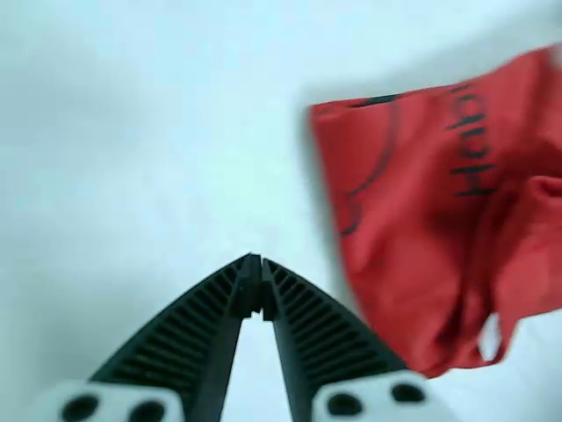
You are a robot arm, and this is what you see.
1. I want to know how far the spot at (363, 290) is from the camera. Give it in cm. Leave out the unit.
21.8
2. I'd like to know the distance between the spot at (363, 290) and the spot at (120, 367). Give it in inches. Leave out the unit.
6.2
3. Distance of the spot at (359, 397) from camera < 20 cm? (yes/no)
Yes
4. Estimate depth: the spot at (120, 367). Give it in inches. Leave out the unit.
3.3
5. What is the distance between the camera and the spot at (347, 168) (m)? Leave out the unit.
0.205
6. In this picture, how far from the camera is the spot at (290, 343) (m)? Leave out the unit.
0.093
